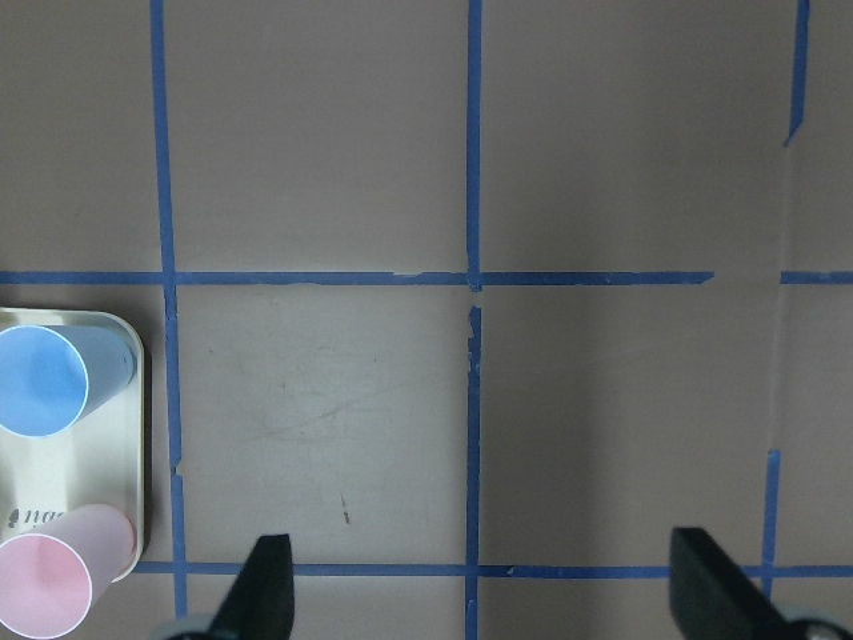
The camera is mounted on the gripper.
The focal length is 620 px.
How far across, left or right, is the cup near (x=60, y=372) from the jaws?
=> Left by 29.1cm
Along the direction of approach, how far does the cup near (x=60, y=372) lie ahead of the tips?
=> 29.9cm
